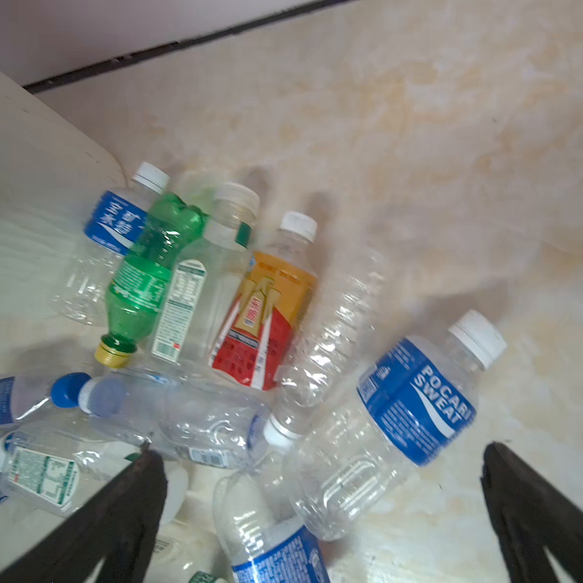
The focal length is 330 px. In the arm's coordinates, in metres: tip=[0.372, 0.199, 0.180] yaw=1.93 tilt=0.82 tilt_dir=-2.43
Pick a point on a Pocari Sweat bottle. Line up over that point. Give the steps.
Pocari Sweat bottle: at (392, 426)
Where the gripper would land: (383, 420)
Gap right in the picture ≈ 0.005 m
Gap up in the picture ≈ -0.003 m
Picture right, in the arm's axes = (cos(yaw), sin(yaw)) = (cos(1.93), sin(1.93)) = (-0.352, 0.936)
Picture up, in the arm's axes = (-sin(yaw), cos(yaw)) = (-0.936, -0.352)
Move = gap right * picture right + gap up * picture up = 0.005 * (-0.352, 0.936) + (-0.003) * (-0.936, -0.352) = (0.001, 0.006) m
Target = tip + move = (0.372, 0.199) + (0.001, 0.006) = (0.373, 0.205) m
Distance to move = sqrt(0.001^2 + 0.006^2) = 0.006 m
Lined up before the move (within 0.02 m)? 0.006 < 0.02, so yes
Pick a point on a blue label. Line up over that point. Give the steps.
Blue label: at (421, 411)
Where the gripper would land: (383, 420)
Gap right in the picture ≈ 0.022 m
Gap up in the picture ≈ 0.005 m
Picture right, in the arm's axes = (cos(yaw), sin(yaw)) = (cos(1.93), sin(1.93)) = (-0.352, 0.936)
Picture up, in the arm's axes = (-sin(yaw), cos(yaw)) = (-0.936, -0.352)
Move = gap right * picture right + gap up * picture up = 0.022 * (-0.352, 0.936) + 0.005 * (-0.936, -0.352) = (-0.012, 0.019) m
Target = tip + move = (0.372, 0.199) + (-0.012, 0.019) = (0.360, 0.218) m
Distance to move = sqrt((-0.012)^2 + 0.019^2) = 0.022 m
Lined up before the move (within 0.02 m)? 0.022 >= 0.02, so no
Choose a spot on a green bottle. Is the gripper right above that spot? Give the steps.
Green bottle: at (176, 221)
Where the gripper would land: (383, 420)
Gap right in the picture ≈ -0.182 m
Gap up in the picture ≈ 0.153 m
Picture right, in the arm's axes = (cos(yaw), sin(yaw)) = (cos(1.93), sin(1.93)) = (-0.352, 0.936)
Picture up, in the arm's axes = (-sin(yaw), cos(yaw)) = (-0.936, -0.352)
Move = gap right * picture right + gap up * picture up = -0.182 * (-0.352, 0.936) + 0.153 * (-0.936, -0.352) = (-0.079, -0.224) m
Target = tip + move = (0.372, 0.199) + (-0.079, -0.224) = (0.293, -0.025) m
Distance to move = sqrt((-0.079)^2 + (-0.224)^2) = 0.238 m
Lined up (within 0.02 m)? 0.238 >= 0.02, so no
